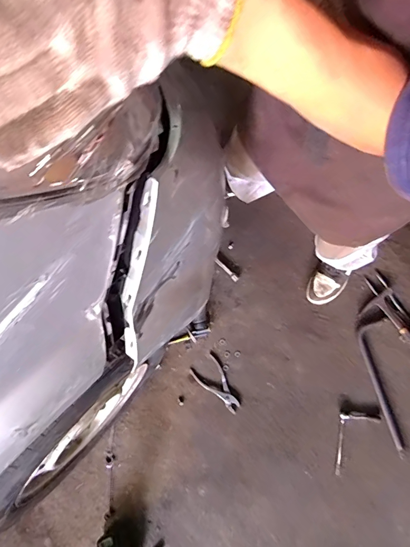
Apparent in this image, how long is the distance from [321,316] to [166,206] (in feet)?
3.391

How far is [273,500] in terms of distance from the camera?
1202 mm

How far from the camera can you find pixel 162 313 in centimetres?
53.6

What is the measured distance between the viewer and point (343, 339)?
1312mm

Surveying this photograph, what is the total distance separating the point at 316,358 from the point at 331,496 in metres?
0.424

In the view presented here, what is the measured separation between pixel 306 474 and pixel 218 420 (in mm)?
327

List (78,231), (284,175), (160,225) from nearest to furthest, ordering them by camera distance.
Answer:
(78,231), (160,225), (284,175)

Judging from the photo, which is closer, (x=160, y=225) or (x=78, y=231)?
(x=78, y=231)

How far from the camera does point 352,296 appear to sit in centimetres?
131.9

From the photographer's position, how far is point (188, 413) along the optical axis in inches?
49.60

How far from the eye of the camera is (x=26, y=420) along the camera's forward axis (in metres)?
0.420

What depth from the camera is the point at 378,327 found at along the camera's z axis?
134.3cm

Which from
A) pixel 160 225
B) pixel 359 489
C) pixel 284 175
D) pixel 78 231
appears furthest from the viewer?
pixel 359 489

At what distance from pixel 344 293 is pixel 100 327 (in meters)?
1.058

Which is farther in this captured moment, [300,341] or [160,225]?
[300,341]

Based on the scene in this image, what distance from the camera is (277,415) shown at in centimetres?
127.2

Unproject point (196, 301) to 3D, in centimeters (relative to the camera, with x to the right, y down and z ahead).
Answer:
(-1.4, 4.7, 64.5)

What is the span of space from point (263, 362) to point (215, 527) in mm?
537

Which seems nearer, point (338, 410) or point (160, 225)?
point (160, 225)

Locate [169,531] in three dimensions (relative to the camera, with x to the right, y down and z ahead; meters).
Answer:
(-0.111, 0.818, 1.196)

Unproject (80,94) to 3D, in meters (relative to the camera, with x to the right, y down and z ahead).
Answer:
(-0.064, -0.093, 0.195)

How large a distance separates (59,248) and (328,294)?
1136 millimetres

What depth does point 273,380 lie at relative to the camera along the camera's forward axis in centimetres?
129.4
